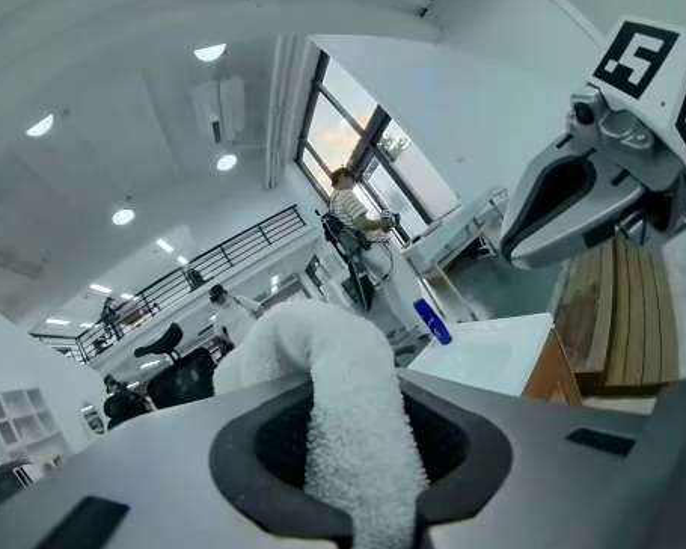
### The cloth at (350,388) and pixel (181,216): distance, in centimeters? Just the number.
699

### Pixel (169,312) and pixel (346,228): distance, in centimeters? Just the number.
578

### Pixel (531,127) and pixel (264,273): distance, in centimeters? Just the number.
625

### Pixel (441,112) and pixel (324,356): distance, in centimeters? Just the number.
317

